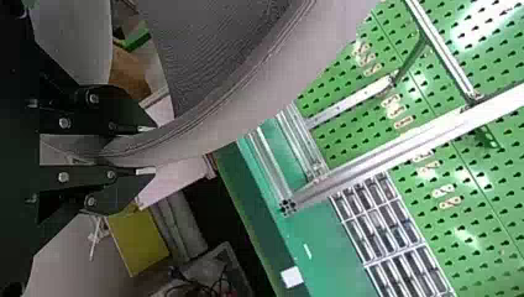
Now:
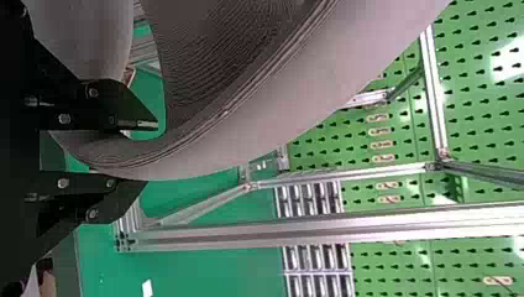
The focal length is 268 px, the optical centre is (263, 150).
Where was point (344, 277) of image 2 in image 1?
[421, 249]
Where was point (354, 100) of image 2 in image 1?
[365, 93]
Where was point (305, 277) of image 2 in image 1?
[385, 263]
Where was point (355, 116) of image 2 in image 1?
[371, 107]
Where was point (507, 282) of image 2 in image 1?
out of view
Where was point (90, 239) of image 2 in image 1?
[271, 204]
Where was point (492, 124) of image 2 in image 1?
[491, 73]
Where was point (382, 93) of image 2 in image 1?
[387, 79]
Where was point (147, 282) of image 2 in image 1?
[305, 245]
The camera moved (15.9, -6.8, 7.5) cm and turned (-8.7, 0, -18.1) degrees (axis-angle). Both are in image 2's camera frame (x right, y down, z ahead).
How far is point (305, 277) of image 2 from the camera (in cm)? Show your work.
In image 1: (385, 263)
Lens distortion: small
Corrected for the turn = (385, 263) rotated by (8.7, 0, 18.1) degrees = (345, 248)
Disparity in x = 345 - 305 = 40 px
Pixels from centre = 345 - 263 = 82 px
Depth = (focal length * move right - pixels from centre * move ahead) / disparity = (268 * 15.9 - 82 * 7.5) / 40 = (4261.2 - 615) / 40 = 3646.2 / 40 = 91.2 cm
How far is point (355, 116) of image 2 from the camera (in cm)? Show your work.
In image 1: (371, 107)
Lens distortion: small
Corrected for the turn = (371, 107) rotated by (8.7, 0, 18.1) degrees = (389, 102)
Disparity in x = 389 - 355 = 34 px
Pixels from centre = 389 - 263 = 126 px
Depth = (focal length * move right - pixels from centre * move ahead) / disparity = (268 * 15.9 - 126 * 7.5) / 34 = (4261.2 - 945) / 34 = 3316.2 / 34 = 97.5 cm
